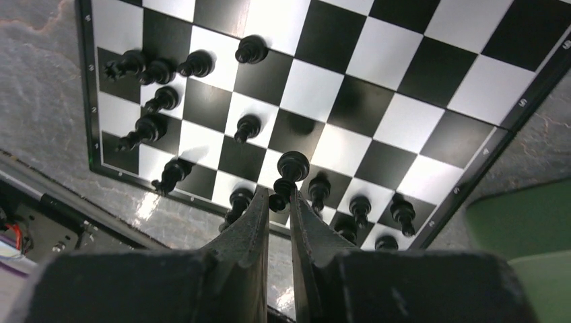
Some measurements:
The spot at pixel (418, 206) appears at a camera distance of 20.7 centimetres.
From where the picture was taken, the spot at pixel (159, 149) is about 22.0 centimetres away.
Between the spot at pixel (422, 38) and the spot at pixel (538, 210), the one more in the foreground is the spot at pixel (422, 38).
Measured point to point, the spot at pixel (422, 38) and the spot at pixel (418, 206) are 11.4 centimetres apart.
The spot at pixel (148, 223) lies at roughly 28.9 centimetres from the camera.
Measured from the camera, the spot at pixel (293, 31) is 16.4 centimetres away.
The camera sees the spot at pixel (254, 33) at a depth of 16.8 centimetres.
